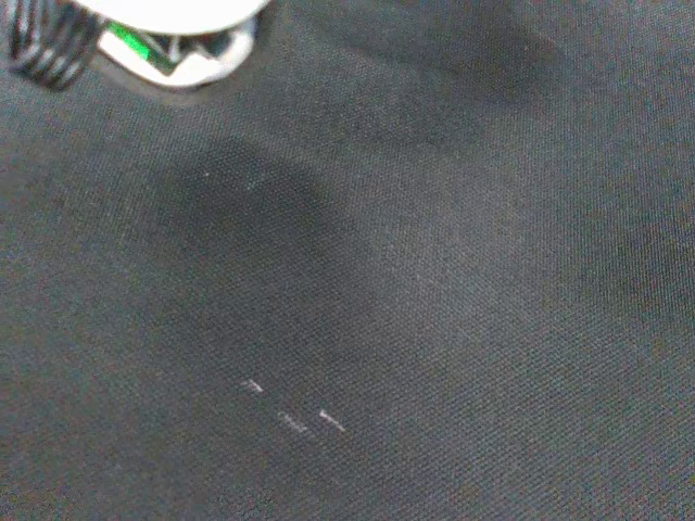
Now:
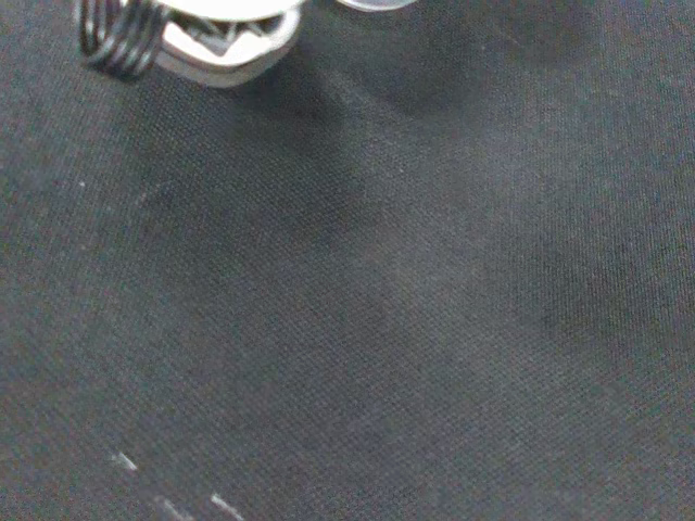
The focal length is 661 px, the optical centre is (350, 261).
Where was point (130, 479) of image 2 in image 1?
[259, 399]
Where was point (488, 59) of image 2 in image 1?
[530, 58]
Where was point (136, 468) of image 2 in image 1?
[262, 391]
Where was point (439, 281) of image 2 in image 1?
[491, 247]
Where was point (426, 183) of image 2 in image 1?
[479, 167]
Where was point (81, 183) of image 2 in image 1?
[204, 174]
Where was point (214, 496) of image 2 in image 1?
[321, 412]
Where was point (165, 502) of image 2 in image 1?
[285, 416]
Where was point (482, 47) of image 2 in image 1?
[525, 47]
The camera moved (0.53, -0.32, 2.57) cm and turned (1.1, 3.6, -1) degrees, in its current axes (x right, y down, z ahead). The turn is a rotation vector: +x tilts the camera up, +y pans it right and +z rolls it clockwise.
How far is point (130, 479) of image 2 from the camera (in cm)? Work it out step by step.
Same point in image 1: (259, 399)
Lens distortion: small
Without the rotation = (259, 399) rotated by (-1.1, -3.6, 1) degrees = (213, 412)
Shift in x = 213 − 130 = 83 px
Pixels from centre = 213 − 350 = -137 px
Depth = (focal length × move right − pixels from centre × move ahead) ÷ shift = (661 × 0.53 − (-137) × 2.57) ÷ 83 = (350.33 − (-352.09)) ÷ 83 = 702.42 ÷ 83 = 8.5 cm
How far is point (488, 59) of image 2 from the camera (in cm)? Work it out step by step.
Same point in image 1: (530, 58)
Lens distortion: small
Without the rotation = (530, 58) rotated by (-1.1, -3.6, 1) degrees = (489, 77)
Shift in y = 77 − 59 = 18 px
Pixels from centre = 77 − 261 = -184 px
Depth = (focal length × move down − pixels from centre × move ahead) ÷ shift = (661 × (-0.32) − (-184) × 2.57) ÷ 18 = (-211.52 − (-472.88)) ÷ 18 = 261.36 ÷ 18 = 14.5 cm
